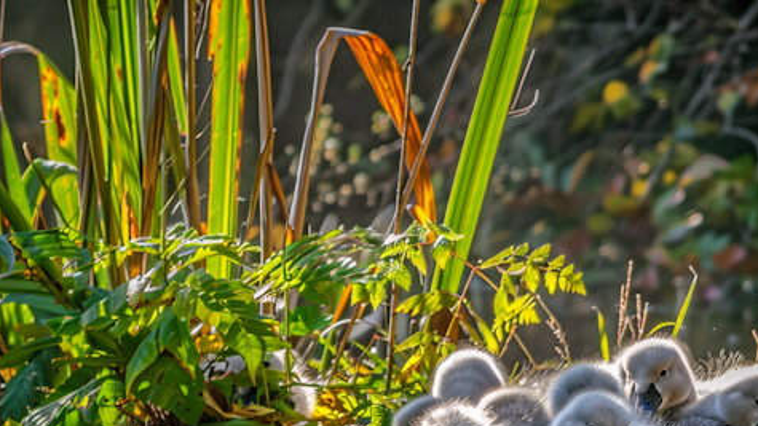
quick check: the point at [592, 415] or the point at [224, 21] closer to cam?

the point at [592, 415]

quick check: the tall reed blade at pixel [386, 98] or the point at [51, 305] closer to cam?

the point at [51, 305]

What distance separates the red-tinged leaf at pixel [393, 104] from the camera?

1162 mm

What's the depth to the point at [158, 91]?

1068 mm

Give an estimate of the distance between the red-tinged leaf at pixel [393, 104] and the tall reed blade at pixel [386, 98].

9 mm

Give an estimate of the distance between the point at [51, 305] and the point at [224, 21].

354 mm

